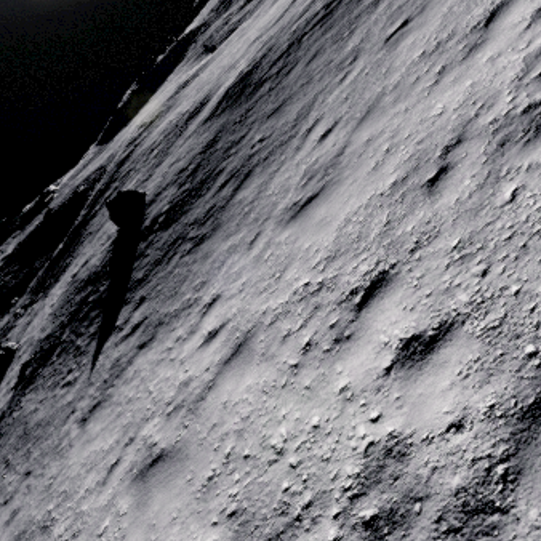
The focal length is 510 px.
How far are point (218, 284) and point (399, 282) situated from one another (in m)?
4.76

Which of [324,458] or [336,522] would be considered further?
[324,458]

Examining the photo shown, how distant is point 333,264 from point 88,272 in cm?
1519

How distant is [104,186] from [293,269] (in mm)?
25785

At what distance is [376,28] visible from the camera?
34.4 ft

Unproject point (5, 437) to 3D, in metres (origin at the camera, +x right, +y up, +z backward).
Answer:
(-7.66, -4.77, -14.72)

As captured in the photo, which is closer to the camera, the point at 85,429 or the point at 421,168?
the point at 421,168

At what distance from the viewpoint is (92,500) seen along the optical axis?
24.5 feet

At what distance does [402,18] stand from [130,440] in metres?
8.72

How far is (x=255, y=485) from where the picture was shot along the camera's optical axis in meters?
4.75

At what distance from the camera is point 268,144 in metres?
11.9

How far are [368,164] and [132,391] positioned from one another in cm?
555

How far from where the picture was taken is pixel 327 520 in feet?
12.8

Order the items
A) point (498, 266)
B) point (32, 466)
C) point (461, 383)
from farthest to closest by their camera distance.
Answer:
point (32, 466) > point (498, 266) > point (461, 383)

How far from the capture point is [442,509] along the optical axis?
10.7ft

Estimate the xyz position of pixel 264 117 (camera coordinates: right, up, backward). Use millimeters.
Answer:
(-155, 4103, -13357)

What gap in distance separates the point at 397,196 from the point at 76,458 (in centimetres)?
707

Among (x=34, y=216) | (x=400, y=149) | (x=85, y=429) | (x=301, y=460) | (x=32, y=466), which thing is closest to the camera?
(x=301, y=460)

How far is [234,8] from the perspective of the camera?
45753 millimetres

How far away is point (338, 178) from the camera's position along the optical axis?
24.8 ft

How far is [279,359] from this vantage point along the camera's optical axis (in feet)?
18.9

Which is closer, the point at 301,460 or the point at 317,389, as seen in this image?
the point at 301,460

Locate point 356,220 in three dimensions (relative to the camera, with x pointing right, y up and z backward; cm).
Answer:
(98, 64, -634)
